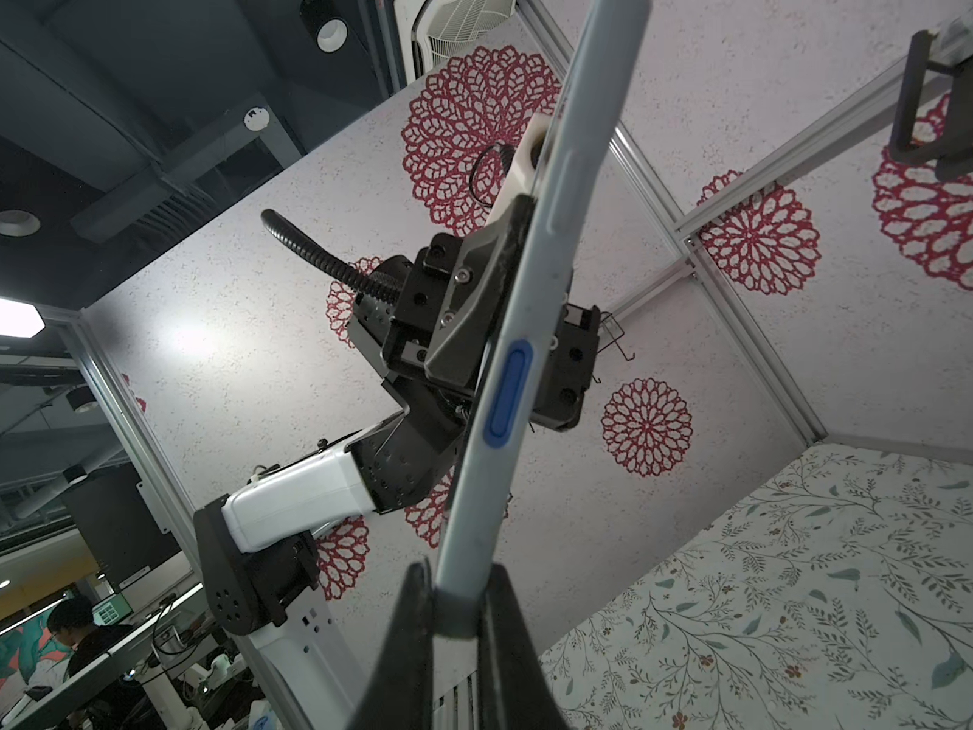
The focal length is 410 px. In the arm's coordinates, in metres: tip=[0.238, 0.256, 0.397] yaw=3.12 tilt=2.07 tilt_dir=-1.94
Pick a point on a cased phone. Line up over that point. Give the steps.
Cased phone: pixel (516, 303)
Going straight down, the gripper lands: below the image
Gap right in the image: about 0.042 m
Gap up in the image: about -0.018 m (measured in the arm's xy plane; from this camera angle, the point appears above the landing spot)
Image right, in the arm's axes = (cos(yaw), sin(yaw)) = (cos(3.12), sin(3.12)) = (-1.000, 0.022)
Image up, in the arm's axes = (-sin(yaw), cos(yaw)) = (-0.022, -1.000)
Move = gap right * image right + gap up * image up = 0.042 * (-1.000, 0.022) + (-0.018) * (-0.022, -1.000) = (-0.042, 0.019) m
New position = tip + move = (0.238, 0.256) + (-0.042, 0.019) = (0.196, 0.275) m
Length of the move = sqrt((-0.042)^2 + 0.019^2) = 0.046 m
Lined up already (within 0.02 m)? 0.046 >= 0.02, so no
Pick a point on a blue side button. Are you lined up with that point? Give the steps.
Blue side button: pixel (507, 395)
Going straight down, the gripper lands: below the image
Gap right in the image: about 0.031 m
Gap up in the image: about -0.017 m (measured in the arm's xy plane; from this camera angle, the point appears above the landing spot)
Image right, in the arm's axes = (cos(yaw), sin(yaw)) = (cos(3.12), sin(3.12)) = (-1.000, 0.022)
Image up, in the arm's axes = (-sin(yaw), cos(yaw)) = (-0.022, -1.000)
Move = gap right * image right + gap up * image up = 0.031 * (-1.000, 0.022) + (-0.017) * (-0.022, -1.000) = (-0.031, 0.018) m
New position = tip + move = (0.238, 0.256) + (-0.031, 0.018) = (0.207, 0.274) m
Length of the move = sqrt((-0.031)^2 + 0.018^2) = 0.036 m
Lined up (within 0.02 m)? 0.036 >= 0.02, so no
